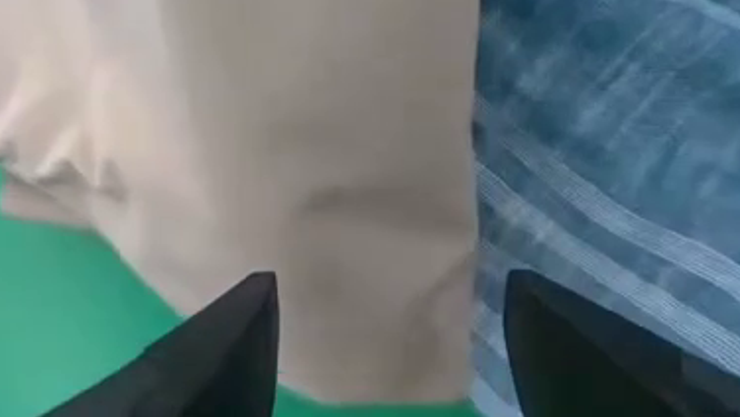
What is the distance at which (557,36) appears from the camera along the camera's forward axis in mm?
191

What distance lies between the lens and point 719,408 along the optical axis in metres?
0.06

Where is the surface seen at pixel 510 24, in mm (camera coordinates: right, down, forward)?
(43, -56, 195)

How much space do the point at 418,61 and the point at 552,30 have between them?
0.246 feet

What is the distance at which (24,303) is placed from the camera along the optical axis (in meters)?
0.28

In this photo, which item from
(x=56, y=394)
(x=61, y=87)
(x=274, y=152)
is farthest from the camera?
(x=56, y=394)

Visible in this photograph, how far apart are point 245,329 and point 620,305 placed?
14.0 cm

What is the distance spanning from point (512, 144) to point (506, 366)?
2.81 inches

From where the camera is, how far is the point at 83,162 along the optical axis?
7.90 inches

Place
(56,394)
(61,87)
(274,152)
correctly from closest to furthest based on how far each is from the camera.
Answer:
1. (274,152)
2. (61,87)
3. (56,394)

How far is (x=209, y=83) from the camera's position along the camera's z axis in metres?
0.14

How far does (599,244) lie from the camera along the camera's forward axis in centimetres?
19.1

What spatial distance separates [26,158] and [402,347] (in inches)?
5.97

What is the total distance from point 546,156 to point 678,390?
13.6 centimetres

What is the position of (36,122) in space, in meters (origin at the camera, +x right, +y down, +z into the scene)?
(-0.114, -0.029, 0.211)

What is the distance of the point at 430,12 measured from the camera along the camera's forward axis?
0.434 feet

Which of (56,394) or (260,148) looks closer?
(260,148)

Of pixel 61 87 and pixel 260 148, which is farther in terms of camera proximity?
pixel 61 87

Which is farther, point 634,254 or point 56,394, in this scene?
point 56,394

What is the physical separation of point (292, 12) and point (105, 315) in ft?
0.61

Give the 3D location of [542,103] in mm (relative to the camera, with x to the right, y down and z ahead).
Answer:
(52, -32, 194)

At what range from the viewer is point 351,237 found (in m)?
0.15

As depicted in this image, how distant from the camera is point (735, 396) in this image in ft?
0.21
